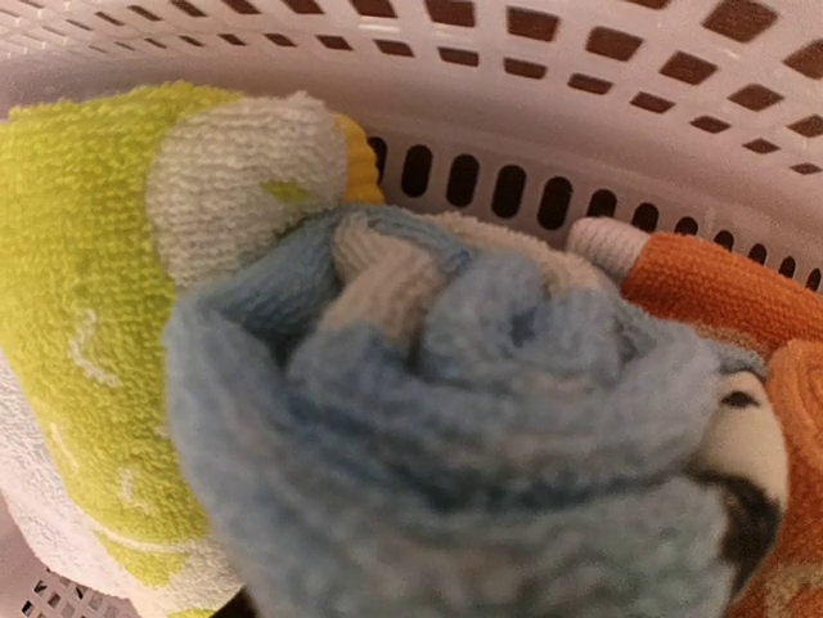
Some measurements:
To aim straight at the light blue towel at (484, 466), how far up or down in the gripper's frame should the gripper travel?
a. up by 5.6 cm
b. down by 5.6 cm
a
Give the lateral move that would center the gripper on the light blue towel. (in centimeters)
Right by 0.5 cm.
